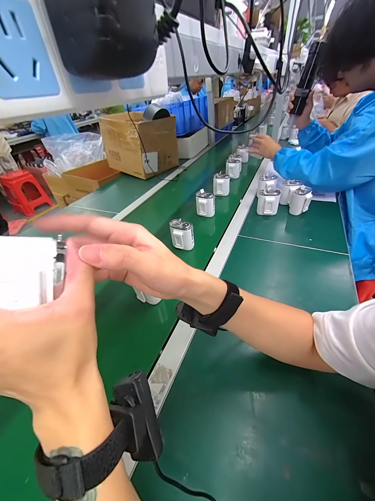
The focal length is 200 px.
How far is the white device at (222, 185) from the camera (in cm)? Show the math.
Opposite edges: (220, 171), (220, 196)
Actual size ≈ 10.5 cm
Size in the image = 196 - 171 = 25 px
Distance = focal length * actual size / size in the image = 200 * 10.5 / 25 = 84.0 cm
